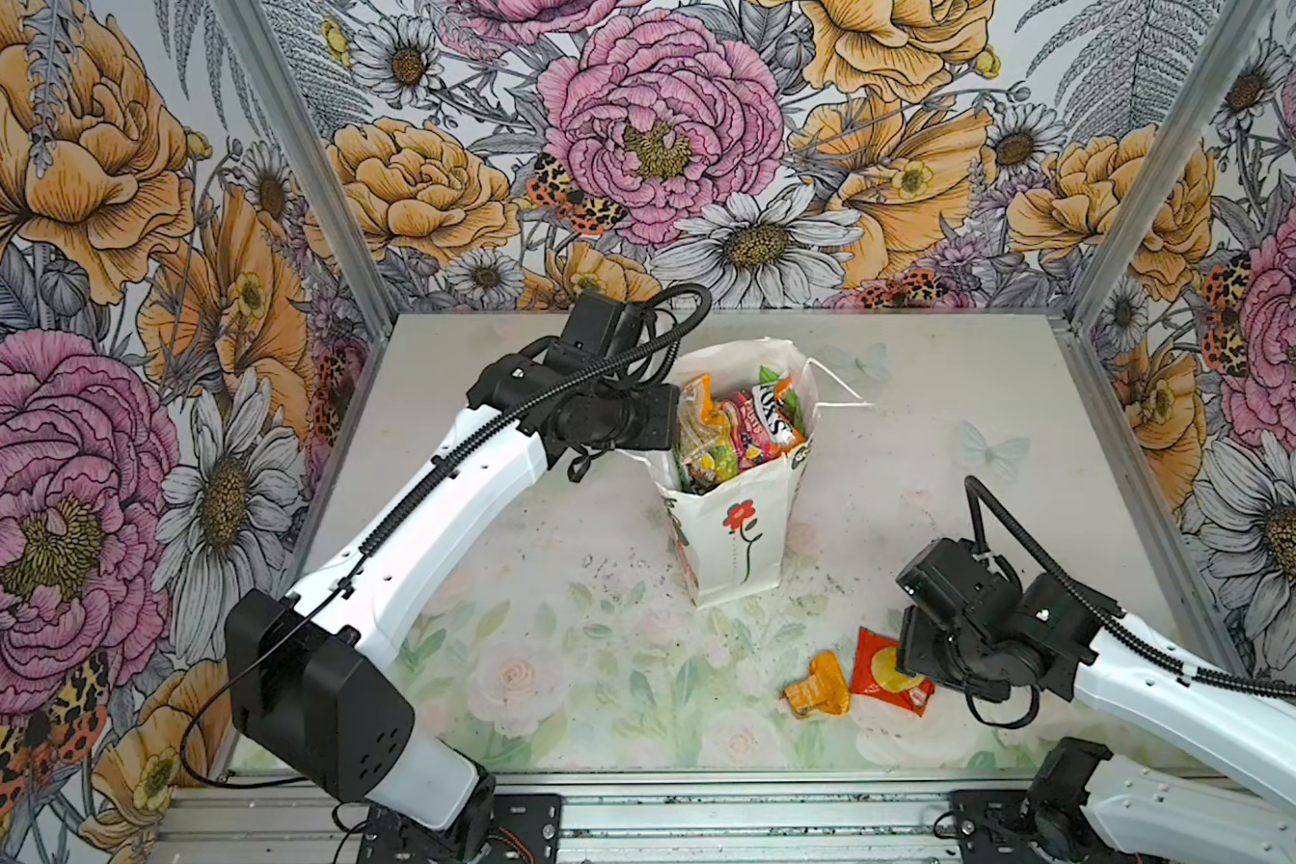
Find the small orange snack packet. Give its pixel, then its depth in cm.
(826, 690), 83.7 cm
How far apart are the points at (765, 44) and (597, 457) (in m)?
0.58
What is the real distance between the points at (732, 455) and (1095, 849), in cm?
48.9
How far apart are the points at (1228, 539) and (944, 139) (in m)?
0.65
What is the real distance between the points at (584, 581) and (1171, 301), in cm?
91.4
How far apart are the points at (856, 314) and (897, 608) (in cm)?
54.6
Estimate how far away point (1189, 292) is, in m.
1.02
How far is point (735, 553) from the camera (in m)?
0.81
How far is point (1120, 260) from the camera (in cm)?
117.0
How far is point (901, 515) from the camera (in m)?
1.00
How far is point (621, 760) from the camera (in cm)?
79.9
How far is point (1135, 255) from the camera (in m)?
1.14
